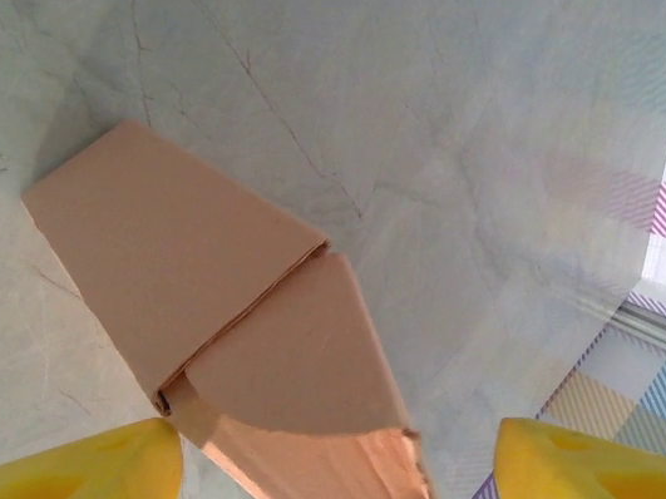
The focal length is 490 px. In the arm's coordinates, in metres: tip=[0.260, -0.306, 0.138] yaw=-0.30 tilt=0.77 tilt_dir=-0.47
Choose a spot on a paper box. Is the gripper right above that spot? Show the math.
Paper box: at (222, 299)
Spot straight below the gripper: (93, 231)
Error right in the image ~ -0.001 m
Error up in the image ~ 0.018 m, ignoring height (the point only appears below the landing spot because of the viewpoint)
Image right, in the arm's axes = (cos(yaw), sin(yaw)) = (cos(-0.30), sin(-0.30)) = (0.955, -0.296)
Image up, in the arm's axes = (-sin(yaw), cos(yaw)) = (0.296, 0.955)
Move = error right * image right + error up * image up = -0.001 * (0.955, -0.296) + 0.018 * (0.296, 0.955) = (0.004, 0.017) m
Goal = tip + move = (0.260, -0.306) + (0.004, 0.017) = (0.264, -0.289) m
Distance to move = sqrt(0.004**2 + 0.017**2) = 0.017 m
Lined up (within 0.02 m)? 0.017 < 0.02, so yes
